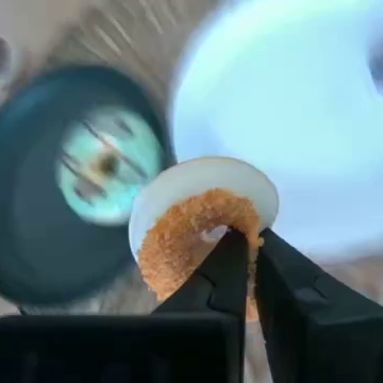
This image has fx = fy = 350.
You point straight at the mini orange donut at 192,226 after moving 1.8 centimeters to the left and 0.8 centimeters up.
